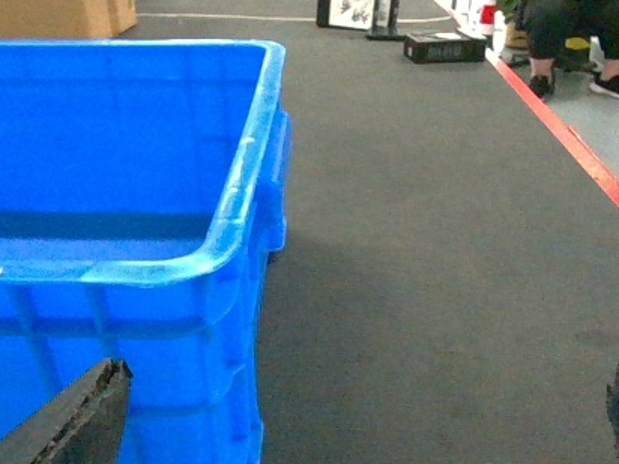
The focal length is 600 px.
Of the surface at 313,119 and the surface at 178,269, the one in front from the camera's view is the surface at 178,269.
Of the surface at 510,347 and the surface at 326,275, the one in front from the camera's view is the surface at 510,347.
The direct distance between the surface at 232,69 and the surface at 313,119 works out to 0.372 m.
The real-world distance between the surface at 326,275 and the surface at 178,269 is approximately 0.300 m.
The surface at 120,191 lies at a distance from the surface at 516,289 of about 0.357 m.
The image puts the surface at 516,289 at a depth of 0.498 m.
